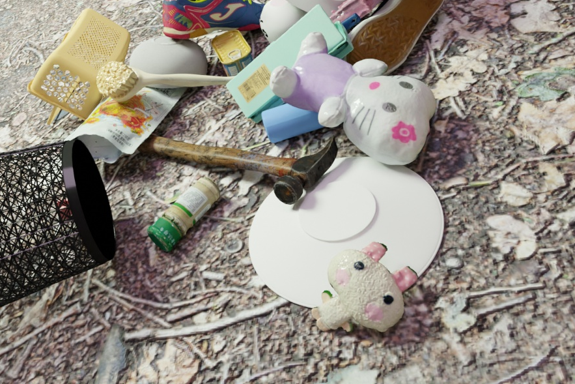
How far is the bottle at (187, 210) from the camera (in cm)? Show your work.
Opposite edges: (213, 182), (155, 244)
Physical size across the view ≈ 11.1 cm
Apparent size = √((213 - 155)² + (244 - 182)²) = 85 px
Focal length ≈ 600 px
Depth = focal length × physical size / apparent size = 600 × 11.1 / 85 = 78.4 cm
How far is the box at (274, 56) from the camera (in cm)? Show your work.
Opposite edges: (240, 109), (342, 24)
Physical size across the view ≈ 19.3 cm
Apparent size = √((342 - 240)² + (109 - 24)²) = 133 px
Depth = focal length × physical size / apparent size = 600 × 19.3 / 133 = 87.1 cm
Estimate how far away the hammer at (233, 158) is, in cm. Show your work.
Opposite edges: (137, 148), (337, 151)
Physical size across the view ≈ 28.2 cm
Apparent size = √((337 - 137)² + (151 - 148)²) = 200 px
Depth = focal length × physical size / apparent size = 600 × 28.2 / 200 = 84.6 cm
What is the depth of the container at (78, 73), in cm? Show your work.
Opposite edges: (115, 23), (47, 123)
Physical size across the view ≈ 22.4 cm
Apparent size = √((115 - 47)² + (123 - 23)²) = 121 px
Depth = focal length × physical size / apparent size = 600 × 22.4 / 121 = 111.1 cm
